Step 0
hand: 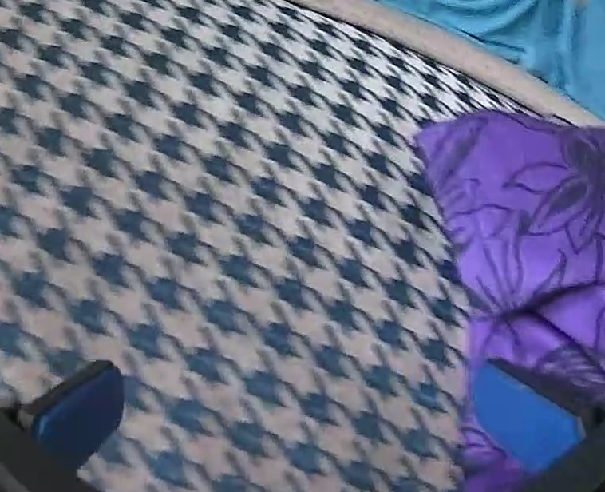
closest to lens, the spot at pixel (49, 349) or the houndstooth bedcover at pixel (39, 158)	the spot at pixel (49, 349)
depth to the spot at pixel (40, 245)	221 mm
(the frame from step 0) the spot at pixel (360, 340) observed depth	259 mm
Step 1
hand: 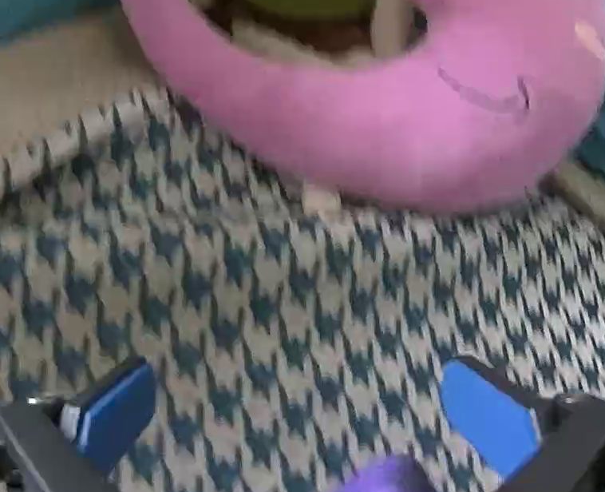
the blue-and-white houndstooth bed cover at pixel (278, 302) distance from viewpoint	278 mm
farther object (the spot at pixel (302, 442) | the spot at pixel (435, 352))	the spot at pixel (435, 352)
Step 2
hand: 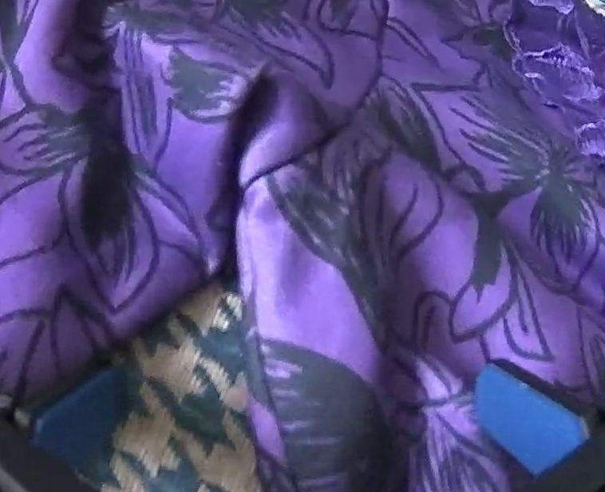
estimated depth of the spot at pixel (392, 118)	204 mm
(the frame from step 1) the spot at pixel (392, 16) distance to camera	366 mm
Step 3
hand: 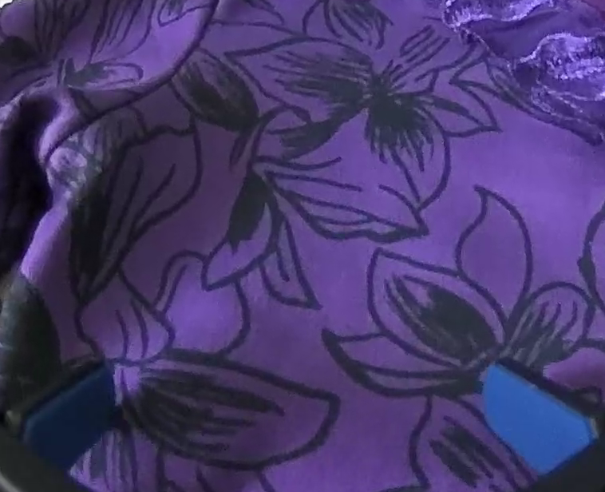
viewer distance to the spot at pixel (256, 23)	239 mm
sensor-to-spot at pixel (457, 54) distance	225 mm
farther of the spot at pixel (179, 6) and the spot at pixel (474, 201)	the spot at pixel (179, 6)
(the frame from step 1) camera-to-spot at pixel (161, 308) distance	254 mm
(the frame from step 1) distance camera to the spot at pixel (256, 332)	270 mm
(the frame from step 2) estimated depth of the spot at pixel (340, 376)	140 mm
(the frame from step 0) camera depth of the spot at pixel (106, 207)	240 mm
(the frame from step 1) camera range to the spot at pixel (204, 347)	256 mm
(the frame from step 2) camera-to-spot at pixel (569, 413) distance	94 mm
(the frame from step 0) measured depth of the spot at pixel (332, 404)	241 mm
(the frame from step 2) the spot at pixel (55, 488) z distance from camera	73 mm
